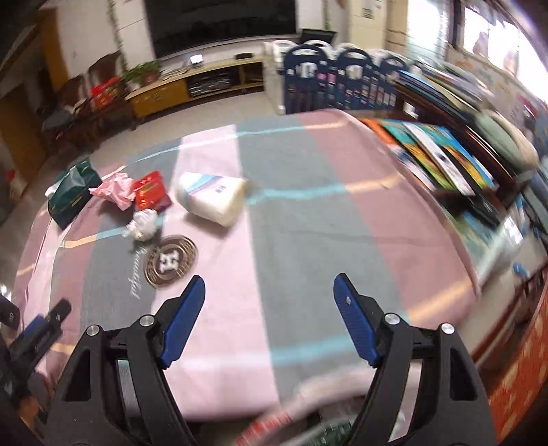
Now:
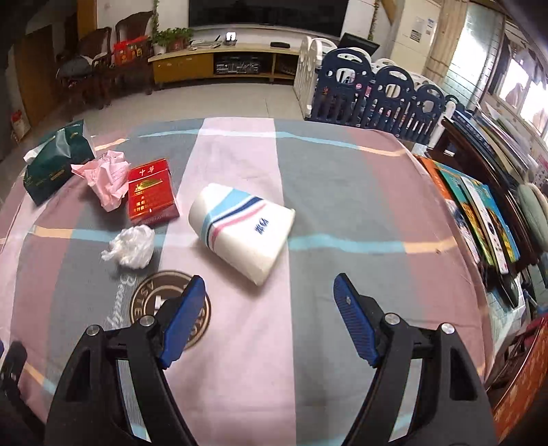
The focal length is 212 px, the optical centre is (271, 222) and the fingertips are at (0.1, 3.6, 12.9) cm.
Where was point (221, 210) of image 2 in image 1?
[193, 186]
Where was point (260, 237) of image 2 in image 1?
[220, 195]
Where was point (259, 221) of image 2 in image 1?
[218, 187]
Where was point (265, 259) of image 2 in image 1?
[223, 206]
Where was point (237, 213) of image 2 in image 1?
[204, 186]
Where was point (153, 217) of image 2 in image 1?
[155, 206]
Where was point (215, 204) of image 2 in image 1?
[190, 184]
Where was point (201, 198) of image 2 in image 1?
[180, 183]
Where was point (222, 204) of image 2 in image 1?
[195, 184]
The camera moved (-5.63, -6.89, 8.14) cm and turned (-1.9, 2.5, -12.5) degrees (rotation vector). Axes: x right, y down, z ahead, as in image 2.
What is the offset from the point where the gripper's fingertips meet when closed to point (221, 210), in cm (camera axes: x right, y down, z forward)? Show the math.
In image 1: (193, 186)
Lens distortion: too large to triangulate
Depth ≈ 17.8 cm
Right of the camera = (x − centre x) × depth ÷ focal length = (221 − 271) × 17.8 ÷ 212 = -4.2 cm
Down from the camera = (y − centre y) × depth ÷ focal length = (210 − 222) × 17.8 ÷ 212 = -1.0 cm
Offset = (right, down, depth) − fingertips = (-4.2, -1.0, 17.8) − (0.1, 3.6, 12.9) = (-4.3, -4.6, 4.9) cm
Between the fingers? no
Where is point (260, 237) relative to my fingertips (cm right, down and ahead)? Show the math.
In image 1: (220, 195)
Lens distortion: small
With the camera's turn undone = (220, 195) rotated by (1.9, -2.5, 12.5) degrees = (218, 176)
Parallax in y = 176 − 237 = -61 px
Pixels from centre = 176 − 222 = -46 px
Depth = (focal length × move down − pixels from centre × move ahead) ÷ parallax = (212 × (-6.89) − (-46) × 8.14) ÷ (-61) = (-1460.68 − (-374.44)) ÷ (-61) = -1086.24 ÷ (-61) = 17.8 cm
Right of the camera = (x − centre x) × depth ÷ focal length = (260 − 271) × 17.8 ÷ 212 = -0.9 cm
Down from the camera = (y − centre y) × depth ÷ focal length = (237 − 222) × 17.8 ÷ 212 = 1.3 cm
Offset = (right, down, depth) − fingertips = (-0.9, 1.3, 17.8) − (0.1, 3.6, 12.9) = (-1.0, -2.3, 4.9) cm
Between the fingers? no
